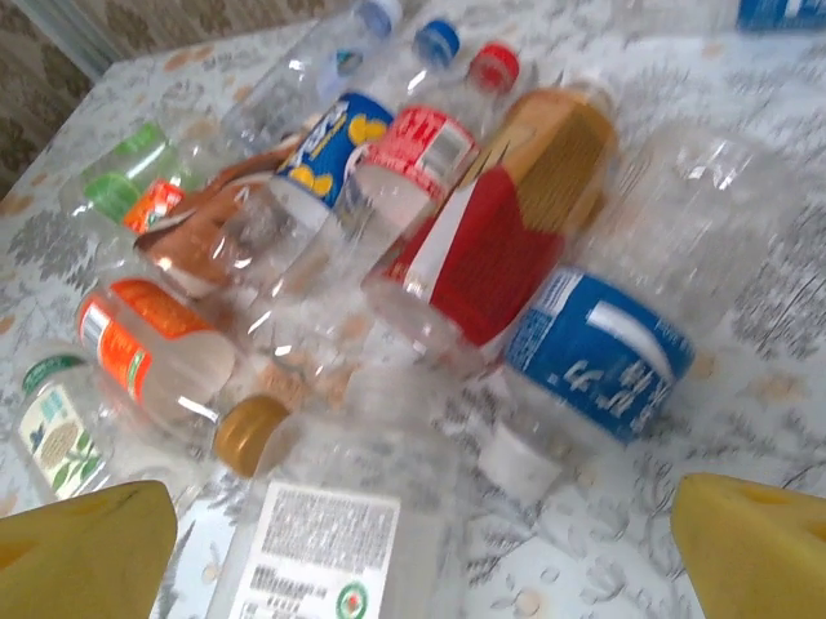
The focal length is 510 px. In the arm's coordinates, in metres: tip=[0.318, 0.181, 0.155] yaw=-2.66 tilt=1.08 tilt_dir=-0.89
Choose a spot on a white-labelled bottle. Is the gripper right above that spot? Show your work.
White-labelled bottle: pixel (316, 543)
Spot straight below the gripper: (544, 579)
Gap right in the image ≈ -0.076 m
Gap up in the image ≈ 0.013 m
Image right, in the arm's axes = (cos(yaw), sin(yaw)) = (cos(-2.66), sin(-2.66)) = (-0.886, -0.463)
Image up, in the arm's axes = (-sin(yaw), cos(yaw)) = (0.463, -0.886)
Move = gap right × image right + gap up × image up = -0.076 × (-0.886, -0.463) + 0.013 × (0.463, -0.886) = (0.073, 0.024) m
Target = tip + move = (0.318, 0.181) + (0.073, 0.024) = (0.391, 0.205) m
Length of the move = √(0.073² + 0.024²) = 0.077 m
Lined up (within 0.02 m)? 0.077 ≥ 0.02, so no
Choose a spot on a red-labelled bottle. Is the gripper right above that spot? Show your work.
Red-labelled bottle: pixel (471, 252)
Spot straight below the gripper: (544, 579)
Gap right in the image ≈ -0.001 m
Gap up in the image ≈ 0.116 m
Image right, in the arm's axes = (cos(yaw), sin(yaw)) = (cos(-2.66), sin(-2.66)) = (-0.886, -0.463)
Image up, in the arm's axes = (-sin(yaw), cos(yaw)) = (0.463, -0.886)
Move = gap right × image right + gap up × image up = -0.001 × (-0.886, -0.463) + 0.116 × (0.463, -0.886) = (0.055, -0.102) m
Target = tip + move = (0.318, 0.181) + (0.055, -0.102) = (0.373, 0.079) m
Length of the move = √(0.055² + (-0.102)²) = 0.116 m
Lined up (within 0.02 m)? 0.116 ≥ 0.02, so no
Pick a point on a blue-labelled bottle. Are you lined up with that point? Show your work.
Blue-labelled bottle: pixel (600, 355)
Spot straight below the gripper: (544, 579)
Gap right in the image ≈ 0.039 m
Gap up in the image ≈ 0.064 m
Image right, in the arm's axes = (cos(yaw), sin(yaw)) = (cos(-2.66), sin(-2.66)) = (-0.886, -0.463)
Image up, in the arm's axes = (-sin(yaw), cos(yaw)) = (0.463, -0.886)
Move = gap right × image right + gap up × image up = 0.039 × (-0.886, -0.463) + 0.064 × (0.463, -0.886) = (-0.005, -0.075) m
Target = tip + move = (0.318, 0.181) + (-0.005, -0.075) = (0.313, 0.106) m
Length of the move = √((-0.005)² + (-0.075)²) = 0.075 m
Lined up (within 0.02 m)? 0.075 ≥ 0.02, so no
